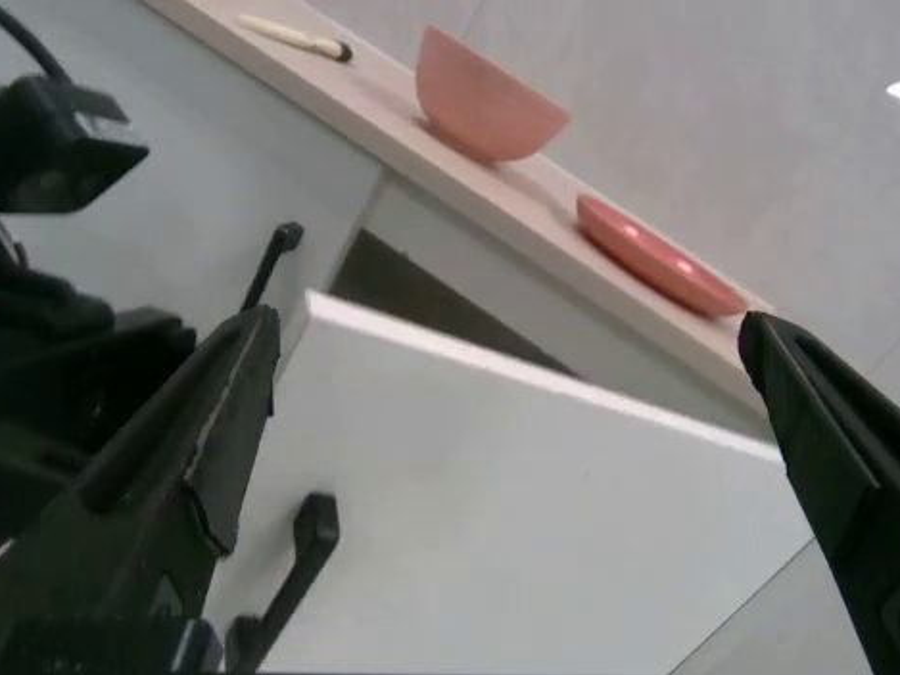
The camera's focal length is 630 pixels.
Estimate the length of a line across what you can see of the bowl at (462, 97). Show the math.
True span: about 12.5 cm
Edge pixels: (416, 68), (540, 148)
Span in pixels = sqrt((540 - 416)^2 + (148 - 68)^2) = 148 px
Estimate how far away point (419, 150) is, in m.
0.43
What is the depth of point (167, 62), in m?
0.46
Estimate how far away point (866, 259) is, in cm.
89.4
